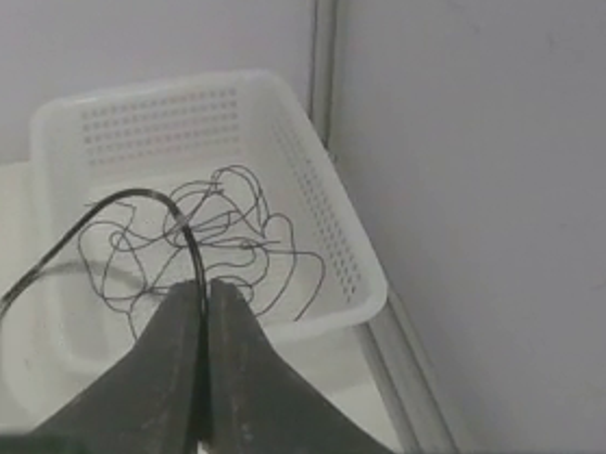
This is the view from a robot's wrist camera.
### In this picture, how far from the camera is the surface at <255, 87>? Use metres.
0.901

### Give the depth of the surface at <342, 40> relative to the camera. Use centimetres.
89.1

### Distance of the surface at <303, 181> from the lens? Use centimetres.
83.4

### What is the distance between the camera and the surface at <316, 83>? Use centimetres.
96.2

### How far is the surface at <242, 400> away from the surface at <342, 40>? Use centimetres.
83.2

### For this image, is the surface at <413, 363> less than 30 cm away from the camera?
no

